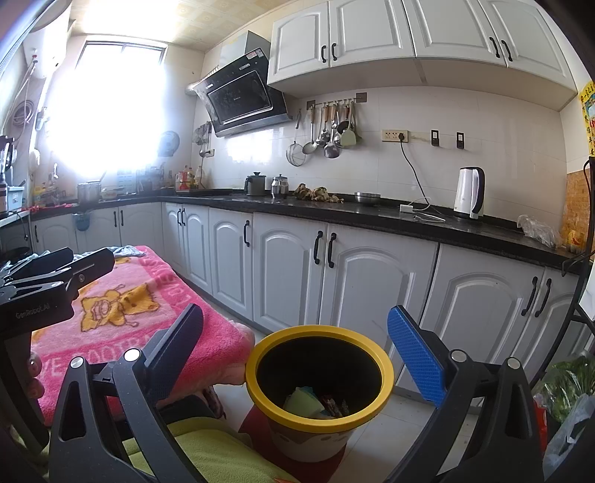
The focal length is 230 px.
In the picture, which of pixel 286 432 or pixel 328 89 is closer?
pixel 286 432

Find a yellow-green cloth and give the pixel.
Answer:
(219, 457)

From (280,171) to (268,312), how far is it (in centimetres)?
100.9

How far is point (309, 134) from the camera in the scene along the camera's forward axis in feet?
4.592

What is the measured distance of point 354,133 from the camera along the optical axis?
46.33 inches

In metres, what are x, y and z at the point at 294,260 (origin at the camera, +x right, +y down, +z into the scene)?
(-0.005, 0.066, 0.931)

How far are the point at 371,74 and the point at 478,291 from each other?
1.129m

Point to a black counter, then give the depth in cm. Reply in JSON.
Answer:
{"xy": [372, 217], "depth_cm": 68.3}

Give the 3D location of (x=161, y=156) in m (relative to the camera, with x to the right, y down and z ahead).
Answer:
(-1.475, -0.962, 2.055)

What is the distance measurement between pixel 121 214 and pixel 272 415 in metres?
1.894

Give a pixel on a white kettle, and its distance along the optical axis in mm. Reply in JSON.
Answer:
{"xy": [469, 193], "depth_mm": 745}

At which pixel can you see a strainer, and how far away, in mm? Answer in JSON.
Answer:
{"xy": [296, 155], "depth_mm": 1457}

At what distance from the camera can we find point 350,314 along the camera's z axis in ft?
2.646

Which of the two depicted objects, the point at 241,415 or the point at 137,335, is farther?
the point at 241,415

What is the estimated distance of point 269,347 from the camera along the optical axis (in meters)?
0.429

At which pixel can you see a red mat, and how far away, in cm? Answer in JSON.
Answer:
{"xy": [260, 431], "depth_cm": 42.1}

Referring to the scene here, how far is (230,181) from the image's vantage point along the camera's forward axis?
6.463 ft

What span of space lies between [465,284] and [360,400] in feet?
1.479

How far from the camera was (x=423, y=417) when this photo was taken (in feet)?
1.921

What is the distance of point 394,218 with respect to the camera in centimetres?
64.5

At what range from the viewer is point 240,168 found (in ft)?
6.110

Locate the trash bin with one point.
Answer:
[319, 394]
